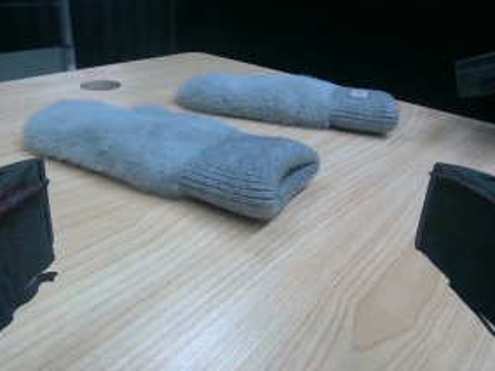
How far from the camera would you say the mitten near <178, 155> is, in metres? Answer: Roughly 0.246 m from the viewpoint.
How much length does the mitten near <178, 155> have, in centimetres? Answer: Around 21.2 cm, longest side.
